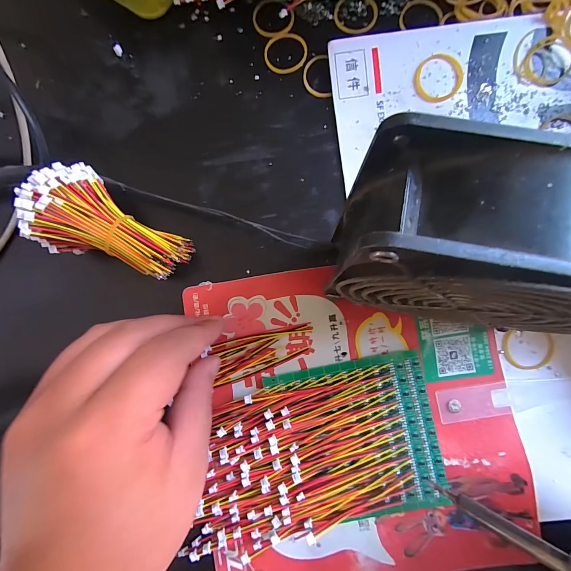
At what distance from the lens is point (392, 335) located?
0.632 ft

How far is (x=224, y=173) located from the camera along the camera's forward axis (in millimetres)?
206

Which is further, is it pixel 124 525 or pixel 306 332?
pixel 306 332

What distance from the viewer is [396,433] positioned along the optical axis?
184mm

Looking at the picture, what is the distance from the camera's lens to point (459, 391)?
189mm

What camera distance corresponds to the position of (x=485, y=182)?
85mm

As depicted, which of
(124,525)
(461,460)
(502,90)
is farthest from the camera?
(502,90)

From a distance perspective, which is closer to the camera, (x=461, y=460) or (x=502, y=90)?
(x=461, y=460)

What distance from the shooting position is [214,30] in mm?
213

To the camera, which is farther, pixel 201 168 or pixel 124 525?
pixel 201 168

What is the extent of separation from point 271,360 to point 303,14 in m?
0.245

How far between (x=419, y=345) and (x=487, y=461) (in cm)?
7.8

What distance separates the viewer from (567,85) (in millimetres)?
202

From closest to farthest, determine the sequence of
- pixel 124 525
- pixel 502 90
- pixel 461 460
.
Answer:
1. pixel 124 525
2. pixel 461 460
3. pixel 502 90

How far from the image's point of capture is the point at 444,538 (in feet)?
0.597

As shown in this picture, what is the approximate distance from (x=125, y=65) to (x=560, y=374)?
1.198 feet

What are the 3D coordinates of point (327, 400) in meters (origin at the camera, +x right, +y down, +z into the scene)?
(0.026, 0.072, 0.185)

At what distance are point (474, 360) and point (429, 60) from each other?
0.204 meters

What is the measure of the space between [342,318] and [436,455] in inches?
3.96

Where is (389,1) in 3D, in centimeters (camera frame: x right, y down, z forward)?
(7.5, -20.4, 21.0)

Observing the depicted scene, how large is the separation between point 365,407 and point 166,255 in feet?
0.509

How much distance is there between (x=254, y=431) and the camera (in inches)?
6.89

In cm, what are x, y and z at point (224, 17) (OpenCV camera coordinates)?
(-4.4, -19.3, 21.2)
